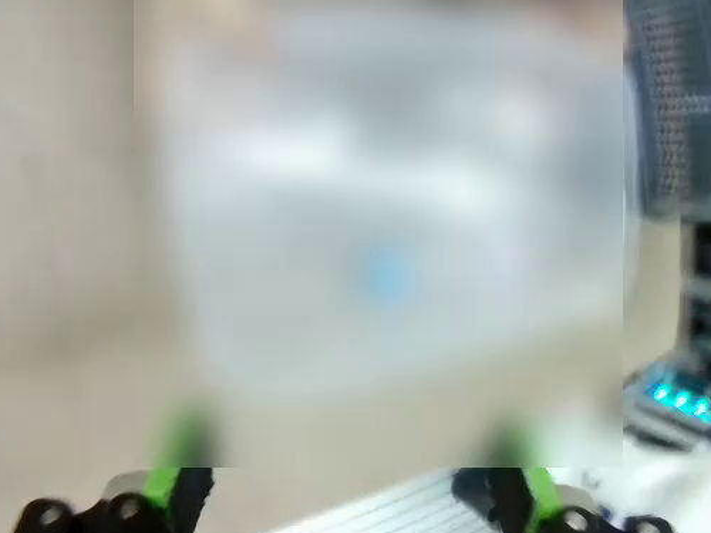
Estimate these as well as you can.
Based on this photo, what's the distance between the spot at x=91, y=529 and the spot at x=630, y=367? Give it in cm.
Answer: 81.4cm.
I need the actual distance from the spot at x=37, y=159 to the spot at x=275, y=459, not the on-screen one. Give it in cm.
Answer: 36.4cm.
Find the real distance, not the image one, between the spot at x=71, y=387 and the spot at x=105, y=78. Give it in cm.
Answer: 27.1cm.
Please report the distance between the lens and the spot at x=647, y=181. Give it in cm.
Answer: 52.9cm.
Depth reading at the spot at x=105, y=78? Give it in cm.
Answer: 38.0cm.
